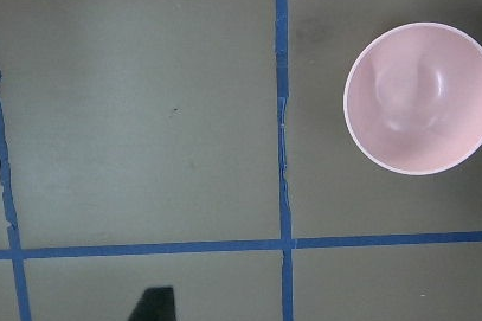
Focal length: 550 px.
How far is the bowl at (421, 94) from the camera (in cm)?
43.3
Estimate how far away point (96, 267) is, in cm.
49.6
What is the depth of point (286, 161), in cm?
48.0
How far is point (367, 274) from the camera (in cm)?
50.6
